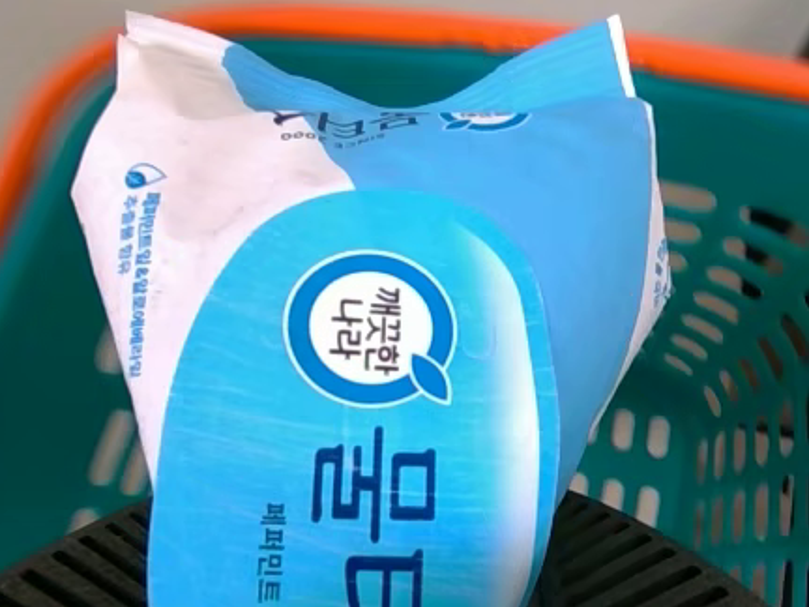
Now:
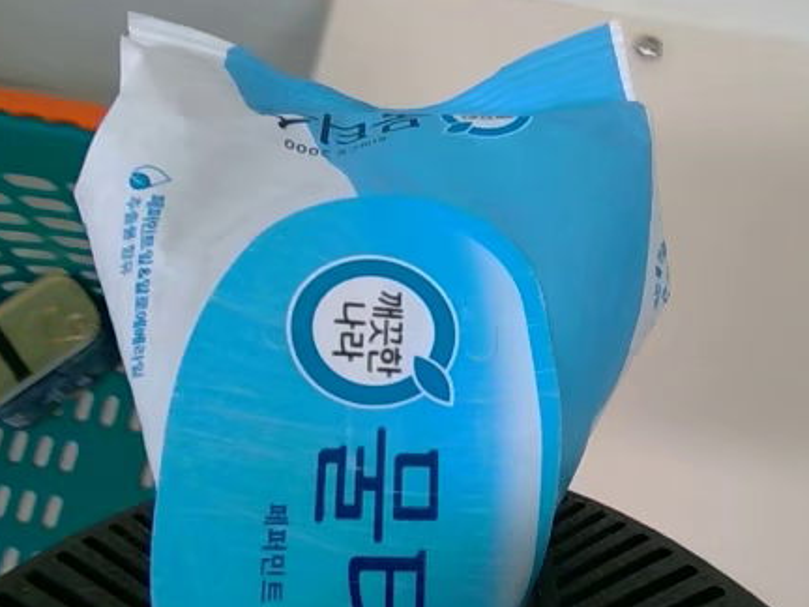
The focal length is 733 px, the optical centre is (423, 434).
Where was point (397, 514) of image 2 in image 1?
moved
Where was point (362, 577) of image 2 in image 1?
moved
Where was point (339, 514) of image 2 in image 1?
moved
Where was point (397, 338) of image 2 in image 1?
moved
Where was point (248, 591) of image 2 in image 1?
moved
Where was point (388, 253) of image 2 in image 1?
moved
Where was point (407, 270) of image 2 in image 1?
moved
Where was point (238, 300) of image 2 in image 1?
moved
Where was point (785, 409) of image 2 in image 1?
out of view
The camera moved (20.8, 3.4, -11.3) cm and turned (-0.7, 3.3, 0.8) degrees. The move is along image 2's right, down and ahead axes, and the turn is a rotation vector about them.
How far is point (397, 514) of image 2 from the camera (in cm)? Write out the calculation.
Same point in image 1: it moved, so can't triangulate
Estimated depth ≈ 8.3 cm
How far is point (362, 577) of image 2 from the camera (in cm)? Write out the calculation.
Same point in image 1: it moved, so can't triangulate
Estimated depth ≈ 8.3 cm
